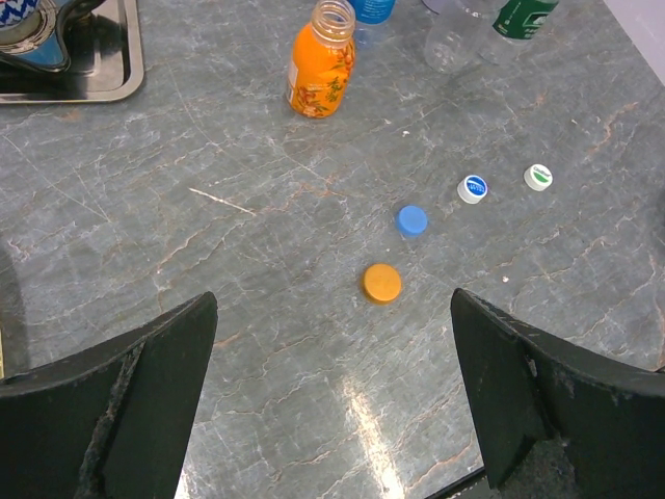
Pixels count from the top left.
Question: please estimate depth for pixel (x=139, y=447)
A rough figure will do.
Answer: 9 cm.

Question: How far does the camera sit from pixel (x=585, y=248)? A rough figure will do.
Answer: 49 cm.

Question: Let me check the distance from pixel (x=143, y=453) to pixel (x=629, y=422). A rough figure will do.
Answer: 10 cm.

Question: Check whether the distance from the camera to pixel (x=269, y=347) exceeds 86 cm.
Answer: No.

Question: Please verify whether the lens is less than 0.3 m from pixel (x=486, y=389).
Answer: Yes.

